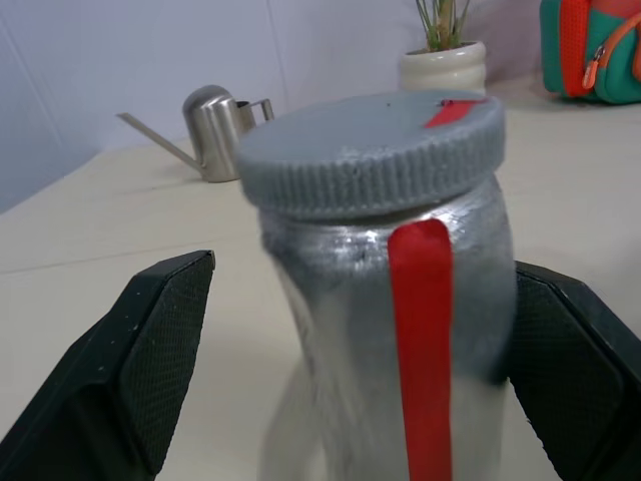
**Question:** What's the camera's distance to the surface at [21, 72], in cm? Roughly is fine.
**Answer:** 68 centimeters

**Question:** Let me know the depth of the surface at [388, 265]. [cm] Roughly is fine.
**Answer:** 6 centimeters

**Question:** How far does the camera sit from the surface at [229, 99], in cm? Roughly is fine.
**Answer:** 43 centimeters

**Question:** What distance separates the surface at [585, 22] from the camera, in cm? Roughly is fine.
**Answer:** 40 centimeters

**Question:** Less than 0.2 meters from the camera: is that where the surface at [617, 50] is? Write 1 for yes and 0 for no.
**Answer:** 0

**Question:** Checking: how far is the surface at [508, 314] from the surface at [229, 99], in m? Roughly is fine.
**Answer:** 0.41 meters

